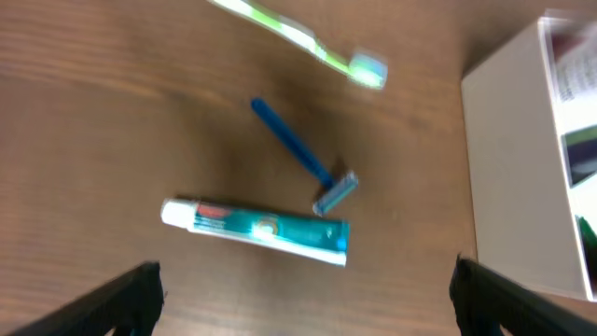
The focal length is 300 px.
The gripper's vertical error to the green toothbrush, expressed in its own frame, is 3.0 centimetres up.
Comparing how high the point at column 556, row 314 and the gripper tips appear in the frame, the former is lower.
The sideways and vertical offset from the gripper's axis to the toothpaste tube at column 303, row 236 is 0.3 centimetres to the right and 8.3 centimetres down.
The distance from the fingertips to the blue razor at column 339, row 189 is 16.1 centimetres.
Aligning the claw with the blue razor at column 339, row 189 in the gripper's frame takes 3.2 centimetres to the right and 5.5 centimetres down.
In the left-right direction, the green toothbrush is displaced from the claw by 6.2 centimetres to the right.
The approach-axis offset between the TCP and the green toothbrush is 23.1 centimetres.
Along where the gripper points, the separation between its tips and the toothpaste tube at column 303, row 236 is 12.3 centimetres.
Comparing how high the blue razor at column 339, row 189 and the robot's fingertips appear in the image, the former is higher.
